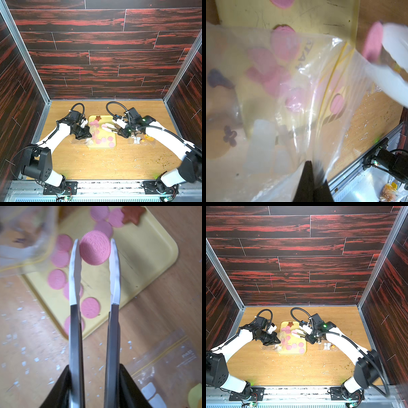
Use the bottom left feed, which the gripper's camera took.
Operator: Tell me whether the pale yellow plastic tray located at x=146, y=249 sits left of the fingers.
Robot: No
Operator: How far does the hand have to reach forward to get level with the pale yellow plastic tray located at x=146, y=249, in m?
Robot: 0.216
